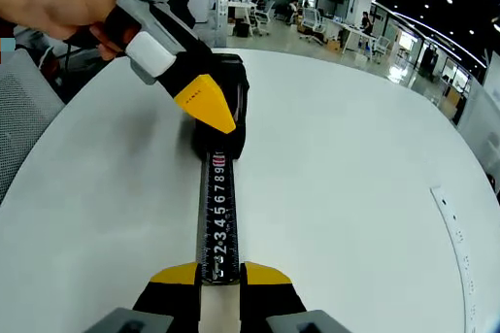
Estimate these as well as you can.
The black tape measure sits 0.111 m from the camera.
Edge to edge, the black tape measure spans 0.020 m.
